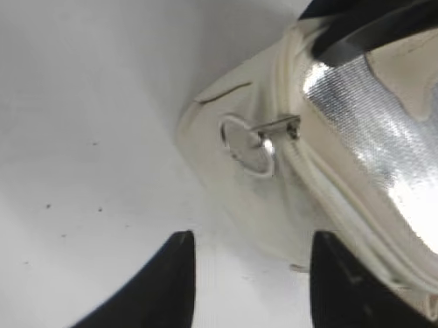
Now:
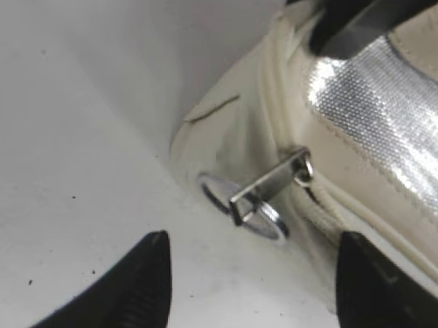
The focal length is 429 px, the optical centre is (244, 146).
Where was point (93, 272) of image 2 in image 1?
[101, 210]
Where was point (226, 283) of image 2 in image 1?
[204, 243]
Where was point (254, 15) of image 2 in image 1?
[263, 29]
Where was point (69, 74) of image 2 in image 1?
[108, 45]
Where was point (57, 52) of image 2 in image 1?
[101, 25]
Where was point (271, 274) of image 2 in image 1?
[241, 243]
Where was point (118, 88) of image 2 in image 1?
[144, 65]
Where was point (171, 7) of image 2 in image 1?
[198, 9]
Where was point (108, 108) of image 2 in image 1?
[134, 79]
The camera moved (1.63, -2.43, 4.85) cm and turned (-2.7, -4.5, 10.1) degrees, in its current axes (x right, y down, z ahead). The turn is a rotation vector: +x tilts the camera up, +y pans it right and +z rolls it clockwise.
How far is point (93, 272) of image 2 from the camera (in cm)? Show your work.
Same point in image 1: (101, 210)
Lens distortion: small
With the camera's turn undone = (101, 210) rotated by (2.7, 4.5, -10.1) degrees = (149, 209)
Shift in y = 209 - 272 = -63 px
Pixels from centre = 209 - 146 = 63 px
Depth = (focal length · move down - pixels from centre · move ahead) / shift = (429 · (-2.43) - 63 · 4.85) / (-63) = (-1042.47 - 305.55) / (-63) = -1348.02 / (-63) = 21.4 cm
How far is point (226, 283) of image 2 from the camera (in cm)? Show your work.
Same point in image 1: (204, 243)
Lens distortion: small
With the camera's turn undone = (204, 243) rotated by (2.7, 4.5, -10.1) degrees = (253, 224)
Shift in y = 224 - 283 = -59 px
Pixels from centre = 224 - 146 = 78 px
Depth = (focal length · move down - pixels from centre · move ahead) / shift = (429 · (-2.43) - 78 · 4.85) / (-59) = (-1042.47 - 378.3) / (-59) = -1420.77 / (-59) = 24.1 cm
